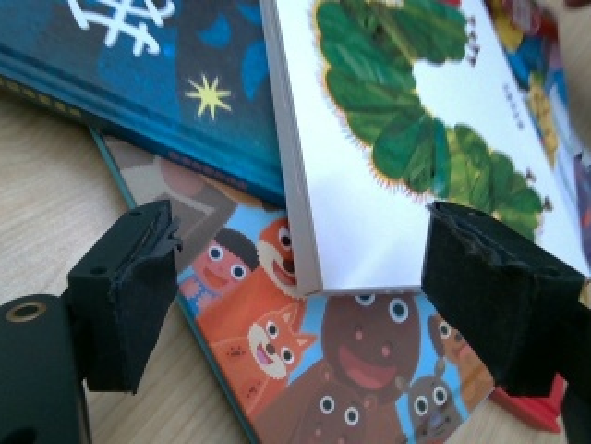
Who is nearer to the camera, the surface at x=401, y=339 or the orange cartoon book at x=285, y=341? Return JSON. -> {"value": "orange cartoon book at x=285, y=341"}
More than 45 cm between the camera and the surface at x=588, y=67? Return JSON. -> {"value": false}
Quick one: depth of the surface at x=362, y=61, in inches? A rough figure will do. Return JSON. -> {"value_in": 6}
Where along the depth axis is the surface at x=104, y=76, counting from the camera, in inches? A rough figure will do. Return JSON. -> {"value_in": 5}
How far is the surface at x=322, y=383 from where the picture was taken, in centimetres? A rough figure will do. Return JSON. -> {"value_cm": 13}
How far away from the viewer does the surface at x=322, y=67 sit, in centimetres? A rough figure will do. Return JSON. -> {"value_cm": 15}
